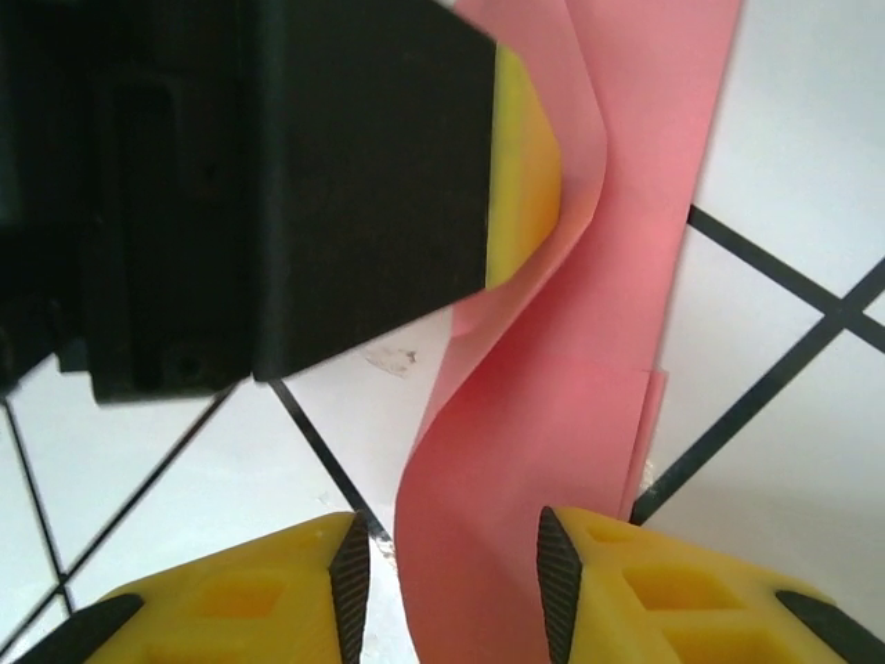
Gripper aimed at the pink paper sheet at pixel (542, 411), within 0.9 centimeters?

No.

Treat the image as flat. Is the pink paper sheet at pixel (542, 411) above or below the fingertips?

Above.

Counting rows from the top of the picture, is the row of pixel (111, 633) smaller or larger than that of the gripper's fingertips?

Larger.

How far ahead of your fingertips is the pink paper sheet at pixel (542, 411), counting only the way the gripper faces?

3.1 centimeters.

